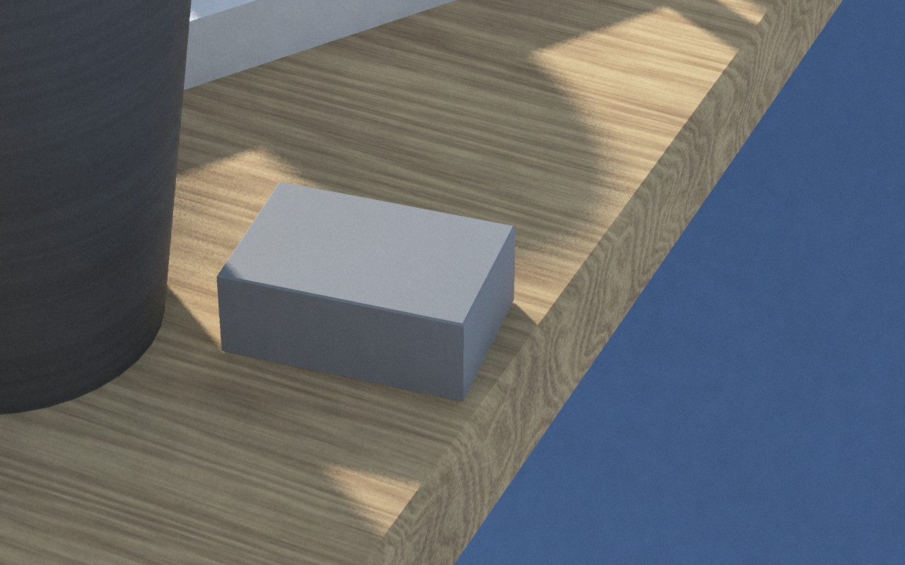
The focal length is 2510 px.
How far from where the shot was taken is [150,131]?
45.4 centimetres

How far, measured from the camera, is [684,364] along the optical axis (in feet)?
4.159

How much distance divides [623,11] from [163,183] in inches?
6.48

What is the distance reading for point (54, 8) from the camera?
16.38 inches

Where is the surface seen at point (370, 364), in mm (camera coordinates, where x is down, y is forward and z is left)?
(16, 483, 16)

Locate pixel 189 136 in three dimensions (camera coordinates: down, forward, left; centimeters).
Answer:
(-3.2, 55.4, 5.8)

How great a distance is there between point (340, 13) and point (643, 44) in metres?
0.071

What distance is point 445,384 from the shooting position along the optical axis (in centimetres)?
48.0

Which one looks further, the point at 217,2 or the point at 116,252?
the point at 217,2

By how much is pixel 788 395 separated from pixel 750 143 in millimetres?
145

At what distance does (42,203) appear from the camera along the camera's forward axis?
44.4 cm

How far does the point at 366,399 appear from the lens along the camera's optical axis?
18.97 inches

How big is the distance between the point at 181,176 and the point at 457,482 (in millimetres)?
108

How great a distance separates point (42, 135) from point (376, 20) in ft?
0.555

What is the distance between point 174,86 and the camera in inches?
18.08

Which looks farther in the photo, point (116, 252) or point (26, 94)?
point (116, 252)

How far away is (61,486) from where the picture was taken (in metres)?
0.462

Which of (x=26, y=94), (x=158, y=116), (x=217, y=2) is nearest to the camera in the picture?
(x=26, y=94)

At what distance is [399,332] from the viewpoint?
0.475 metres

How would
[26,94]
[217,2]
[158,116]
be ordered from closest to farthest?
1. [26,94]
2. [158,116]
3. [217,2]

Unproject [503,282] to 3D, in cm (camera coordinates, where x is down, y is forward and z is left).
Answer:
(0.0, 49.4, -1.0)

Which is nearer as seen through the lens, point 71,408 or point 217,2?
point 71,408

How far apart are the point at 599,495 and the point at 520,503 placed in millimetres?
52
